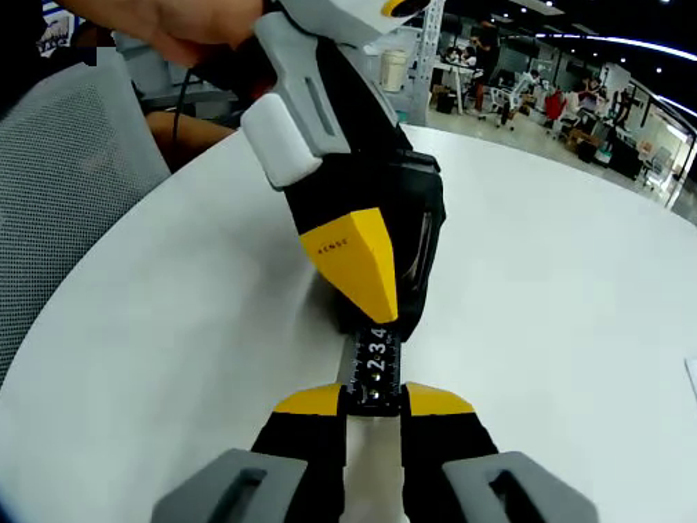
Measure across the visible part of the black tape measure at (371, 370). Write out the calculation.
Actual size ≈ 2.0 cm
Edge pixels: (353, 370), (399, 371)
Size in the image = √((399 - 353)² + (371 - 370)²) = 46 px
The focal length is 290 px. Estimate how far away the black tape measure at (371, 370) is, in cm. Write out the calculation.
Depth = focal length × actual size / size in the image = 290 × 2.0 / 46 = 12.6 cm
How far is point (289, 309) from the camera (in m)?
0.167
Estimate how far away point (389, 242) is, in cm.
11.4
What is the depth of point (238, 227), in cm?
22.0
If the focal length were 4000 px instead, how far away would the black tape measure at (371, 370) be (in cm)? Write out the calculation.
Depth = focal length × actual size / size in the image = 4000 × 2.0 / 46 = 173.9 cm
